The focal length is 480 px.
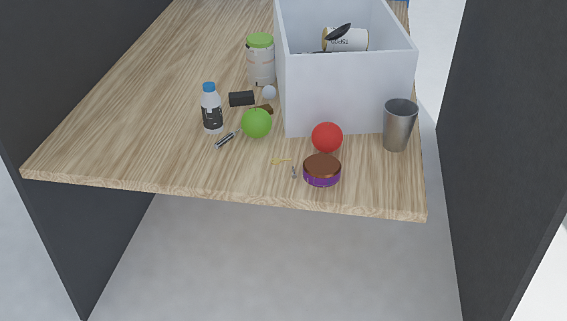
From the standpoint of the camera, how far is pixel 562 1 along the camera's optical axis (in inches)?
38.17

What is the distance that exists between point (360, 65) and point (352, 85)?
0.174ft

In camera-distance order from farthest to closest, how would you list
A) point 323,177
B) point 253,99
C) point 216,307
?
1. point 216,307
2. point 253,99
3. point 323,177

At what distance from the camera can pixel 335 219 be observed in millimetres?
1802

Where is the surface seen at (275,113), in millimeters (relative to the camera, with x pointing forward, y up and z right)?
(1267, 125, -22)

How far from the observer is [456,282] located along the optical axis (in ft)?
5.17

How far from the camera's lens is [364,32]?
1308 millimetres

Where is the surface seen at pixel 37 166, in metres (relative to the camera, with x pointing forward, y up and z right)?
(1.102, -0.013, -0.570)

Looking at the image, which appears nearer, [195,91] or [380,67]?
[380,67]

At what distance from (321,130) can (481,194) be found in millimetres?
604

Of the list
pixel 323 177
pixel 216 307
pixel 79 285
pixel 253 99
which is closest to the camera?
pixel 323 177

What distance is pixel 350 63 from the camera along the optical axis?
1.07 meters

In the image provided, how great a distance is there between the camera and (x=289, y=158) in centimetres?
111.3

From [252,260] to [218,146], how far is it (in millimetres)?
639

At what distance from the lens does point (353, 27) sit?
4.683ft

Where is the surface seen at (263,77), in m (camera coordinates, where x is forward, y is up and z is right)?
(1.348, 0.234, -0.058)

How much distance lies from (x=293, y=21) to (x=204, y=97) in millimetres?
428

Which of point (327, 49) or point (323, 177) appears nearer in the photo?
point (323, 177)

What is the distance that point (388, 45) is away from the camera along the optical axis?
1.25m

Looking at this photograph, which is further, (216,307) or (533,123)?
(216,307)

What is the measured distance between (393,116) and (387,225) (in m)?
0.80

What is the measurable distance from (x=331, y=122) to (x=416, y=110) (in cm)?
20.4

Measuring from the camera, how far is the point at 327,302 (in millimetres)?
1518
